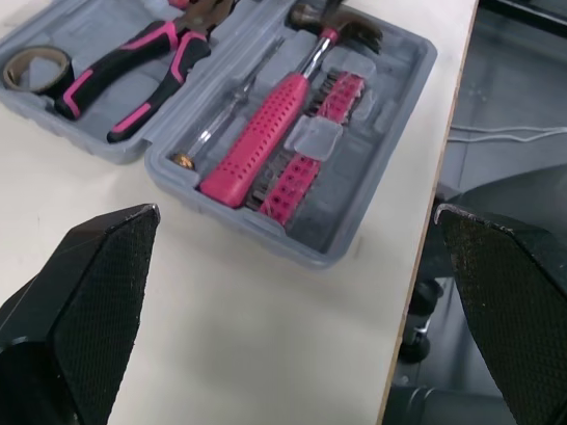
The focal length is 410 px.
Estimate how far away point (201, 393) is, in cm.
18.2
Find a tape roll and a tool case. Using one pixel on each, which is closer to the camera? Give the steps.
Tape roll: pixel (17, 64), depth ≈ 25.8 cm
Tool case: pixel (92, 15), depth ≈ 29.2 cm
Comparison: 25.8 < 29.2
Answer: tape roll
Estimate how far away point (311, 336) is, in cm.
20.0
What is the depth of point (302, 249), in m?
0.206
